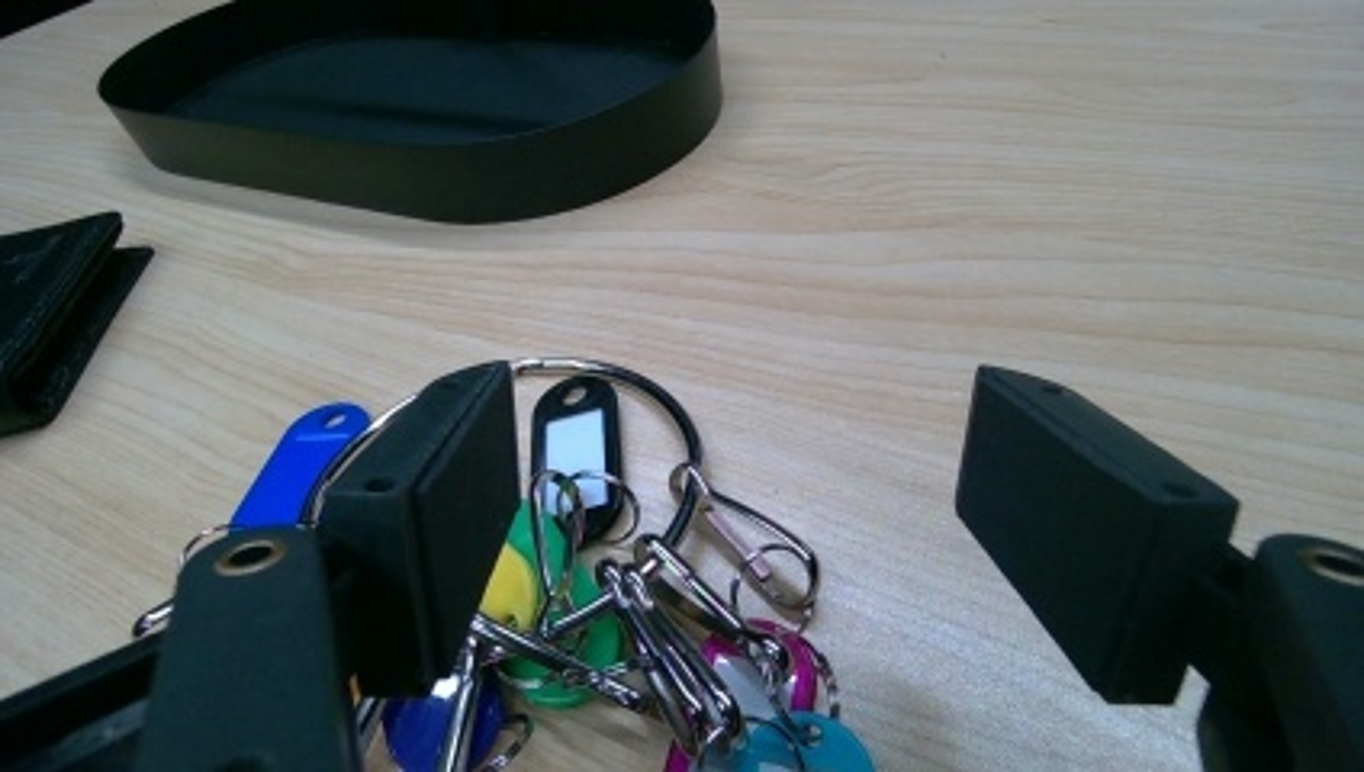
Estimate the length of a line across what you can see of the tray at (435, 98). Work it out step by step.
Physical span: about 24.3 cm
Edge pixels: (114, 112), (718, 112)
Span in pixels = 718 - 114 = 604 px
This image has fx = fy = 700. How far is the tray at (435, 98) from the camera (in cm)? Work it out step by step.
Depth = focal length * physical span / span in pixels = 700 * 24.3 / 604 = 28.2 cm
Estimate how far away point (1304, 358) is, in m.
0.157
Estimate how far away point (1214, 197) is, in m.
0.200
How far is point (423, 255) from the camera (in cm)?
23.0
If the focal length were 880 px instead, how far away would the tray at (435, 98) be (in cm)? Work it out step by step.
Depth = focal length * physical span / span in pixels = 880 * 24.3 / 604 = 35.4 cm
